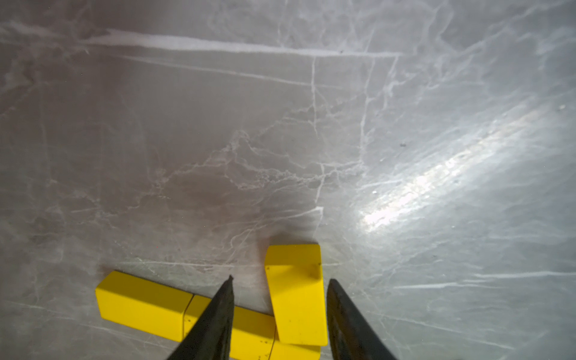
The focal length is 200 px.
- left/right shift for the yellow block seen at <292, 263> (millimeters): right 6
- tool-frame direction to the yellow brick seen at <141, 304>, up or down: down
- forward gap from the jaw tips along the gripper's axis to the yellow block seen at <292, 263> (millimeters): 12
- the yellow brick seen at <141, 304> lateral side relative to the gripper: left
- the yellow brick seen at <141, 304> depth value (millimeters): 130
